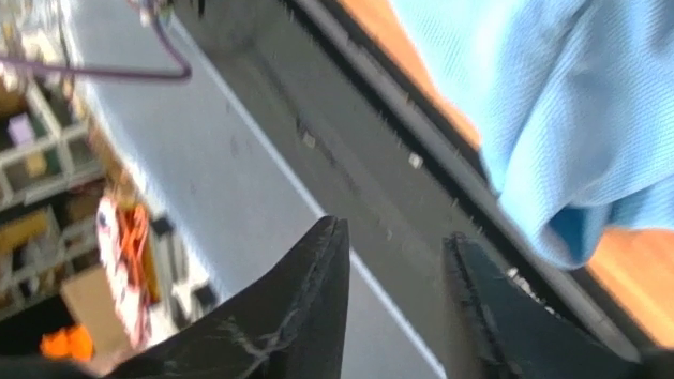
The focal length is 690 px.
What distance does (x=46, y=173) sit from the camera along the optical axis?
14.365 feet

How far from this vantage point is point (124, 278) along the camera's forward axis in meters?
1.594

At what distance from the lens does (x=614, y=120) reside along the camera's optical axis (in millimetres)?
177

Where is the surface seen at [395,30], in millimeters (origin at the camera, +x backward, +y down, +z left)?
(-303, -71, -27)

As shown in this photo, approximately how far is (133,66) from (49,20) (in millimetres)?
255

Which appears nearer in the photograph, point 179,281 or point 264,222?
point 264,222

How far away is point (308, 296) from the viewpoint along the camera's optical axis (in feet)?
0.343

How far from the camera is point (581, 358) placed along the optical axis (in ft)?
0.251

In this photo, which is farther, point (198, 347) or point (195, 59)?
point (195, 59)

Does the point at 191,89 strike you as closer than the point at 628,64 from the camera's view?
No

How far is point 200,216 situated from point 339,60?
403mm

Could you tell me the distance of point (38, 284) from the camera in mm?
4731

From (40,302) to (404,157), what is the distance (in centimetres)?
490.4

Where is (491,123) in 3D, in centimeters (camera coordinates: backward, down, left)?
(-18.6, -1.8, -4.2)

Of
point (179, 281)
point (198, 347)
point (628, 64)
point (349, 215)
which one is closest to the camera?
point (198, 347)

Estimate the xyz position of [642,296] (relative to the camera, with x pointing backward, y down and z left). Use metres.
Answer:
(-0.244, 0.039, -0.111)

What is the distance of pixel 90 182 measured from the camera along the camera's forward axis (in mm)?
4464

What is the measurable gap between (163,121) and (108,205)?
1.071 metres

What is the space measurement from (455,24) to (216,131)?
40.9cm

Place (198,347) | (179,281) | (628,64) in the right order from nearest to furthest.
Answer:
(198,347)
(628,64)
(179,281)

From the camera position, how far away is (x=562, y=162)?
7.37 inches

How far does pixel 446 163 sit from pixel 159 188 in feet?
1.925

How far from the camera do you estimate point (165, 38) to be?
1.825 feet
